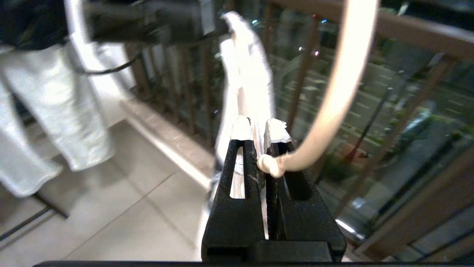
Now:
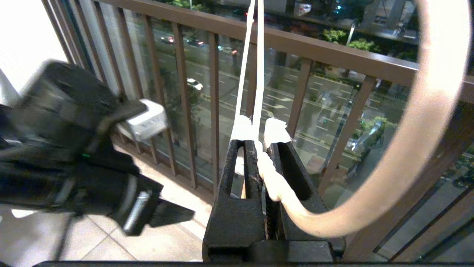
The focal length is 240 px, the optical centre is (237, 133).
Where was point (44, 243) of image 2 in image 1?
[91, 197]
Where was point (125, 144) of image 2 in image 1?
[164, 114]
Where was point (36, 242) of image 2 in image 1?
[85, 194]
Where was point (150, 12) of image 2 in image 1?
out of view
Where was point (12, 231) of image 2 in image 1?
[64, 183]
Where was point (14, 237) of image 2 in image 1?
[66, 189]
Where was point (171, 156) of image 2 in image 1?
[208, 128]
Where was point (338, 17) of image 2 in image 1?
out of view
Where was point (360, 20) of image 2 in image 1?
out of view
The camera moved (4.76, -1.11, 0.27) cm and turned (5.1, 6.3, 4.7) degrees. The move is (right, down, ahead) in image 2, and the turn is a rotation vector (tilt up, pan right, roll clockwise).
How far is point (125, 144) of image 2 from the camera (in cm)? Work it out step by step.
Match in image 1: (164, 114)
Lens distortion: small
With the camera's turn undone = (164, 114) rotated by (-5.1, -6.3, -4.7) degrees = (134, 142)
Disparity in x = 134 − 125 = 9 px, too small to triangulate
Depth ≈ 135.6 cm
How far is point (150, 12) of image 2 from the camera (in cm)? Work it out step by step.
Match in image 1: out of view, so can't triangulate
Depth ≈ 67.4 cm
